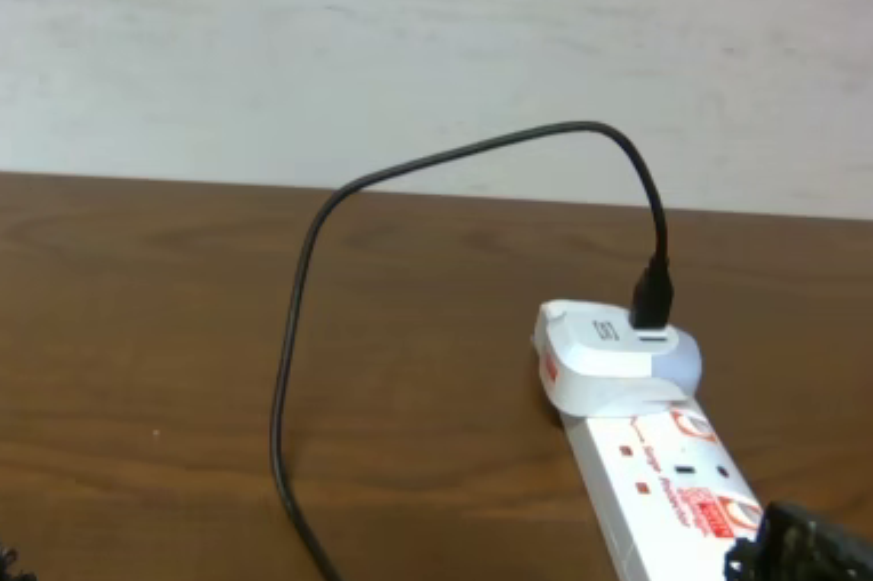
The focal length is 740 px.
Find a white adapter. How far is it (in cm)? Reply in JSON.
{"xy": [675, 504], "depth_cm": 29.4}
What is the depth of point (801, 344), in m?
0.443
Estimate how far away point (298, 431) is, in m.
0.355
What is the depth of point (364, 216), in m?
0.562
